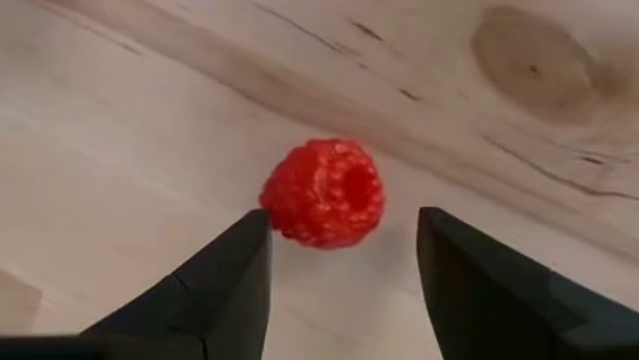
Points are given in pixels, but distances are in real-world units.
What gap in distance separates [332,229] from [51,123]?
7.8 centimetres

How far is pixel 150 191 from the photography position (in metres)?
0.130

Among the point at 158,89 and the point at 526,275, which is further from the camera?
the point at 158,89

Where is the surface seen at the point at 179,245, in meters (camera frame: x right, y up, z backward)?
(-0.037, -0.017, -0.134)

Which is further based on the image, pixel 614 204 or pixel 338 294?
pixel 338 294

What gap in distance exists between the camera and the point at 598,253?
11.3cm

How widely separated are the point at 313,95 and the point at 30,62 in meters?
0.071

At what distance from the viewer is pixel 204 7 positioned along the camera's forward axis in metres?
0.108

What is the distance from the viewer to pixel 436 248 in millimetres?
94

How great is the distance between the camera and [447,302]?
0.091 metres

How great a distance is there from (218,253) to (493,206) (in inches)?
2.45

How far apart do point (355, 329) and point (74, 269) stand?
0.264 ft

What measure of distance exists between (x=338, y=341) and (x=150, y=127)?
72 mm

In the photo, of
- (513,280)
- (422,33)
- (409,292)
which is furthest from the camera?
(409,292)

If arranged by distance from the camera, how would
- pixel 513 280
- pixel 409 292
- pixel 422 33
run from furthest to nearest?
pixel 409 292 → pixel 422 33 → pixel 513 280

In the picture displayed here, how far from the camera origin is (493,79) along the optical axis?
103 millimetres

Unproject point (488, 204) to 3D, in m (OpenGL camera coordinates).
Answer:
(0.037, -0.005, -0.113)

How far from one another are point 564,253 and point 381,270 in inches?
1.60

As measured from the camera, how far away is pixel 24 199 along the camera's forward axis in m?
0.139

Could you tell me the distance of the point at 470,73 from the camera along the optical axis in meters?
0.103

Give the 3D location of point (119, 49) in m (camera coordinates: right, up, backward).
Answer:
(-0.047, 0.030, -0.116)

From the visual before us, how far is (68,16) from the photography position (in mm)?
115

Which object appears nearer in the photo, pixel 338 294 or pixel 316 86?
pixel 316 86
